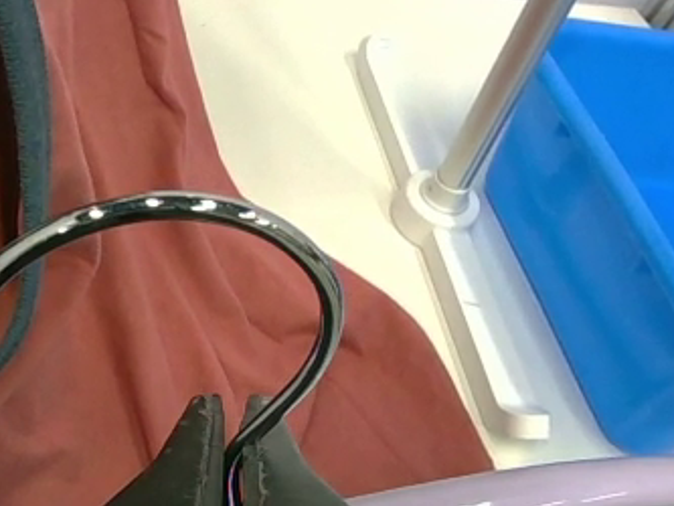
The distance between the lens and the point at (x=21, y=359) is 25 centimeters.
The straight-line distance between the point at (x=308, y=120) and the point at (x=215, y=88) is 8 centimeters.
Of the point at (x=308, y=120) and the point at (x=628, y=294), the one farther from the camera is the point at (x=308, y=120).
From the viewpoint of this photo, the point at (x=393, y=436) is 45 centimeters away.
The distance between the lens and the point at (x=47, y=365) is 31 centimeters.
